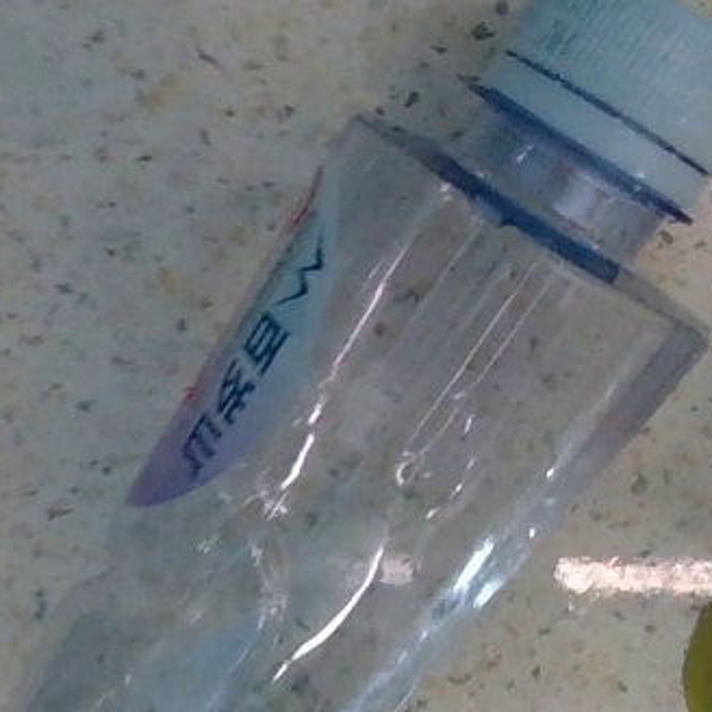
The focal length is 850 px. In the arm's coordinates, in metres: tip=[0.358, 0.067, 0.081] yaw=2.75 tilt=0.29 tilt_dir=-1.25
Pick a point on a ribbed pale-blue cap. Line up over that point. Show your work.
Ribbed pale-blue cap: at (637, 59)
Going straight down, the gripper lands at: (294, 557)
Gap right in the image ≈ 0.037 m
Gap up in the image ≈ 0.062 m
Image right, in the arm's axes = (cos(yaw), sin(yaw)) = (cos(2.75), sin(2.75)) = (-0.924, 0.382)
Image up, in the arm's axes = (-sin(yaw), cos(yaw)) = (-0.382, -0.924)
Move = gap right × image right + gap up × image up = 0.037 × (-0.924, 0.382) + 0.062 × (-0.382, -0.924) = (-0.058, -0.043) m
Goal = tip + move = (0.358, 0.067) + (-0.058, -0.043) = (0.300, 0.024) m
Distance to move = √((-0.058)² + (-0.043)²) = 0.072 m
Lined up before the move (within 0.02 m)? 0.072 ≥ 0.02, so no
